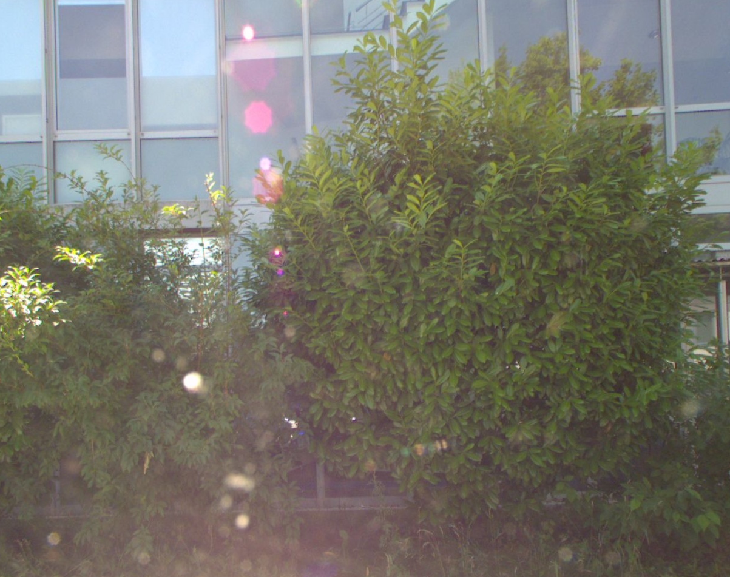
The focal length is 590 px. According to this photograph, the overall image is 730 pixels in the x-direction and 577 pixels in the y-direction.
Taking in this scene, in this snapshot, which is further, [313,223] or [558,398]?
[313,223]

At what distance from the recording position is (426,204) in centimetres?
391

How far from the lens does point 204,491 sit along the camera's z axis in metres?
4.05

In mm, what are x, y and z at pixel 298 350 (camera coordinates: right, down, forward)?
(-520, 466, 4456)

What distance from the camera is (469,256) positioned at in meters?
3.99

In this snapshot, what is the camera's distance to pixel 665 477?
447 centimetres

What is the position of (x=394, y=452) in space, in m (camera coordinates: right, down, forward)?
(0.20, 1.12, 4.01)

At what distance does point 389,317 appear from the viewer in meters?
3.89

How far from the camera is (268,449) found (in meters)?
3.98

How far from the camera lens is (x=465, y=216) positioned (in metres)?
4.33

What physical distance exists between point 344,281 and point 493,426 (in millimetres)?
1431

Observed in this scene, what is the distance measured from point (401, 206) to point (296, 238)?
2.74ft

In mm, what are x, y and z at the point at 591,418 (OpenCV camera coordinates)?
(1514, 881, 4124)

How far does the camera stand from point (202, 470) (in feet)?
12.2

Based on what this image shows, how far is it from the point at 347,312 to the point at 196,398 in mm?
1153

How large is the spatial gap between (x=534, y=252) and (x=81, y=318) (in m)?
2.78

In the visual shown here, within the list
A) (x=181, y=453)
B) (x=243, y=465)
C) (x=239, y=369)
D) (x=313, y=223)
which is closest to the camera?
(x=181, y=453)

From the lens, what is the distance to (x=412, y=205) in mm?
3734

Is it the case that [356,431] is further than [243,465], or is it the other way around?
[356,431]

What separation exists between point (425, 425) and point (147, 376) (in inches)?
75.8

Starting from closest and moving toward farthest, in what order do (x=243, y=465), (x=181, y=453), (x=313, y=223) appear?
(x=181, y=453) < (x=243, y=465) < (x=313, y=223)

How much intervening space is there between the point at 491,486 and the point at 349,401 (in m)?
1.27

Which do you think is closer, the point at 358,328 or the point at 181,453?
the point at 181,453
